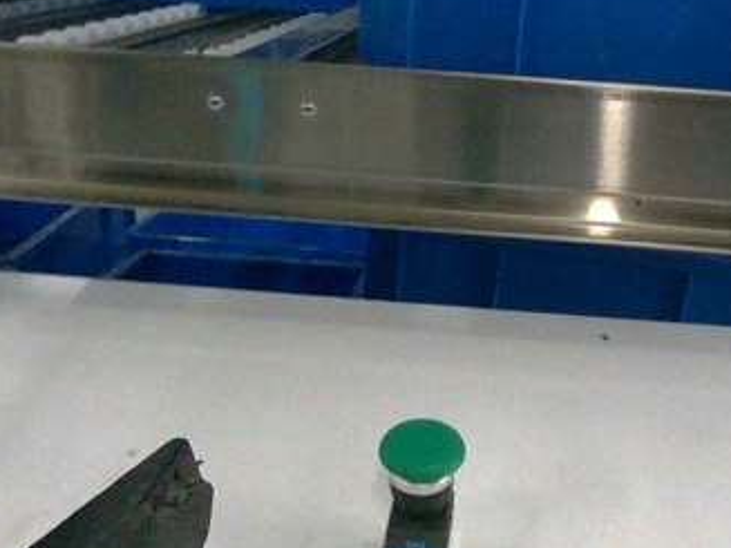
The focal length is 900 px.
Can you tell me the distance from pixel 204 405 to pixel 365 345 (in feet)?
0.349

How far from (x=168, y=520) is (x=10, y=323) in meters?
0.569

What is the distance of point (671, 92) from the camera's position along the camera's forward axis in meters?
0.445

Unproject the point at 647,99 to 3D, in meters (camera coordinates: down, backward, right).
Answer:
(-0.090, -0.445, 0.145)

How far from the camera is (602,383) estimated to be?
53.8 cm

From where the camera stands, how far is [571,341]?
0.583 m

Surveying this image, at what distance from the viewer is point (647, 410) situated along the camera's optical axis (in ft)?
1.690

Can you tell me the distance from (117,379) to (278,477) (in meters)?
0.140

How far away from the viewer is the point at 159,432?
51.8 cm

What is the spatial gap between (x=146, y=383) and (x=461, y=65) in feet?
0.879

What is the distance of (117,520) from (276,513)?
0.384 meters

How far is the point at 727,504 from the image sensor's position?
0.450m

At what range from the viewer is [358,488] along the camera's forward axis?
46.9 cm

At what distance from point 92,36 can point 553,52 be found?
17.59 inches

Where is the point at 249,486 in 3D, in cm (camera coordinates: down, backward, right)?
(11.0, -47.6, -5.8)

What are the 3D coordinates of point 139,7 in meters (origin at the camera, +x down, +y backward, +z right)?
(-0.292, -1.023, -0.243)

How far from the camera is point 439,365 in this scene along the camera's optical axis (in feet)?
1.831

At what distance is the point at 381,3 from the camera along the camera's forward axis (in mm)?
530
